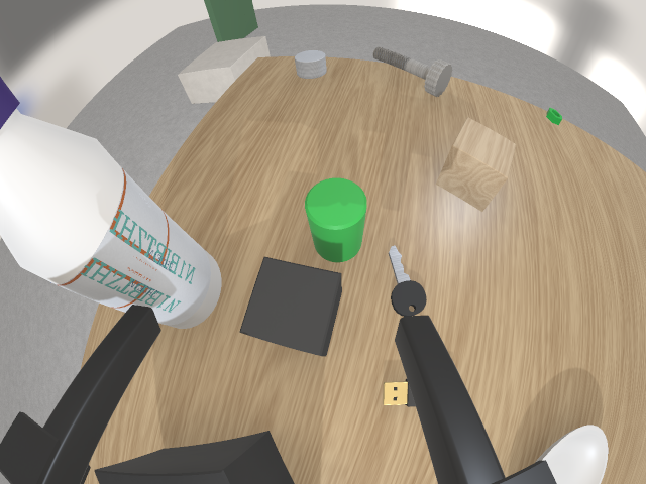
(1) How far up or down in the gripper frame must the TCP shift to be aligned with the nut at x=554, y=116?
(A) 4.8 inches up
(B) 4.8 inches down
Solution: A
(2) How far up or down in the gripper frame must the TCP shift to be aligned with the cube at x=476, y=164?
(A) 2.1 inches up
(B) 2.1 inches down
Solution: A
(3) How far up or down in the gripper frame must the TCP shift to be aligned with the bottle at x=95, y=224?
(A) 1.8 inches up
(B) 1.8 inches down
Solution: A
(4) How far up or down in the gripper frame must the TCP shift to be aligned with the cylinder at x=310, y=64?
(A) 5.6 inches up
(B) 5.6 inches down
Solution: A
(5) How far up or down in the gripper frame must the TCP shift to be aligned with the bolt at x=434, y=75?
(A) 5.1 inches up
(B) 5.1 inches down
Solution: A
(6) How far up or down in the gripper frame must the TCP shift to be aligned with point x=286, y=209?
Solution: 0.7 inches up.
